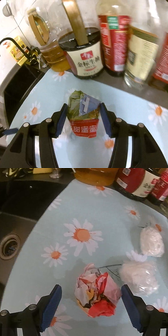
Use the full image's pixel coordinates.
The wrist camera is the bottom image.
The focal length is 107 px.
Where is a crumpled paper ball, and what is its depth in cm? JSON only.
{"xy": [97, 294], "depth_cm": 10.4}
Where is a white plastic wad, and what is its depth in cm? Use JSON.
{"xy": [139, 277], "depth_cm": 11.7}
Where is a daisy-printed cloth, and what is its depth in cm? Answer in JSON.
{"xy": [74, 216], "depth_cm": 17.7}
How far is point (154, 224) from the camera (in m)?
0.22
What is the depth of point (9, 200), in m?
0.27
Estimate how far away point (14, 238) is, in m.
0.34
